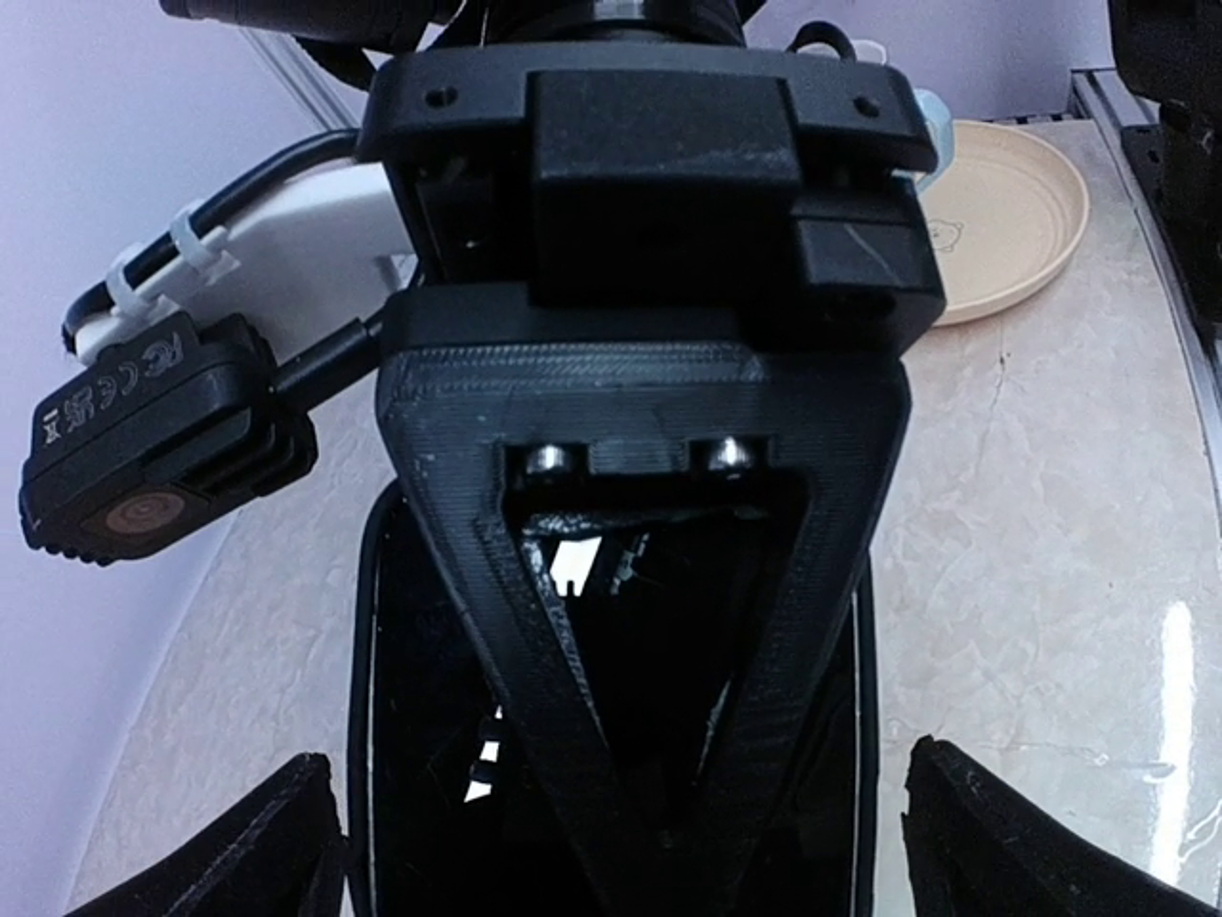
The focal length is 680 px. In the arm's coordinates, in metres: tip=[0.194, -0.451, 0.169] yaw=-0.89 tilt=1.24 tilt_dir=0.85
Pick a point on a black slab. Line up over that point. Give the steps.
Black slab: pixel (411, 734)
Spot straight below the gripper: (621, 793)
Gap right in the picture ~ -0.019 m
Gap up in the picture ~ 0.004 m
Picture right, in the arm's axes = (cos(yaw), sin(yaw)) = (cos(-0.89), sin(-0.89)) = (0.629, -0.777)
Picture up, in the arm's axes = (-sin(yaw), cos(yaw)) = (0.777, 0.629)
Move = gap right * picture right + gap up * picture up = -0.019 * (0.629, -0.777) + 0.004 * (0.777, 0.629) = (-0.009, 0.017) m
Target = tip + move = (0.194, -0.451) + (-0.009, 0.017) = (0.185, -0.434) m
Distance to move = sqrt((-0.009)**2 + 0.017**2) = 0.019 m
Lined up to begin with (within 0.02 m)? 0.019 < 0.02, so yes
